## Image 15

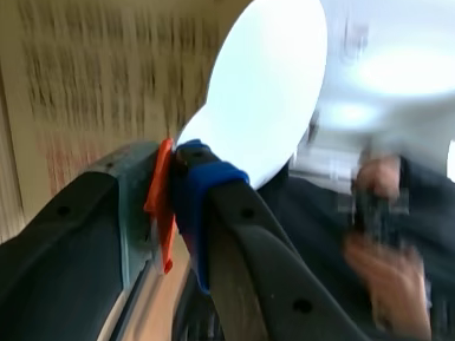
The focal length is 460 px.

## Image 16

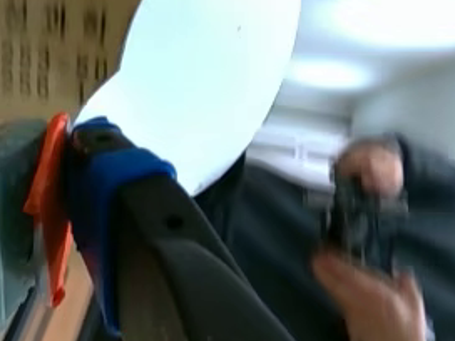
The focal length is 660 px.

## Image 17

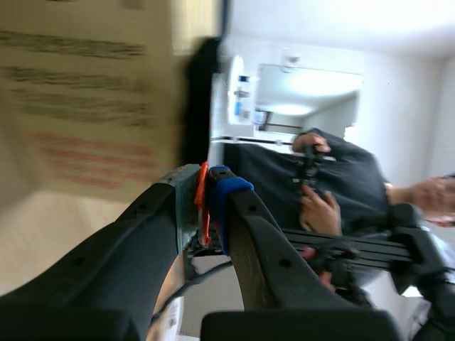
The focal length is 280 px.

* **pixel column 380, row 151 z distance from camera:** 250.9 centimeters
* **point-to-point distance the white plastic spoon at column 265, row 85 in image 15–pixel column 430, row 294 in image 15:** 93.7 centimeters
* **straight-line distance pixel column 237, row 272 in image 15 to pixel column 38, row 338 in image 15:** 3.1 centimeters
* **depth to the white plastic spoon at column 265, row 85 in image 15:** 15.2 centimeters
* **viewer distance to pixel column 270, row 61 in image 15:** 14.7 centimeters
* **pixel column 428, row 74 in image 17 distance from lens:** 242.2 centimeters
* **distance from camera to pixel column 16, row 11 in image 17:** 11.7 centimeters
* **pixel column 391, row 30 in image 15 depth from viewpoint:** 258.9 centimeters
